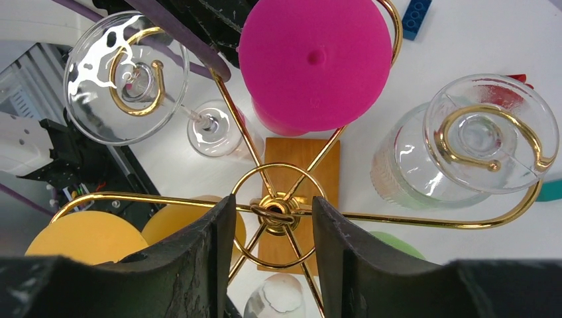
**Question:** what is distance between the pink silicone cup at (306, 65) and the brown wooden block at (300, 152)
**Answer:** 0.325 metres

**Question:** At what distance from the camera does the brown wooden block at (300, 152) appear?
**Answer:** 0.462 metres

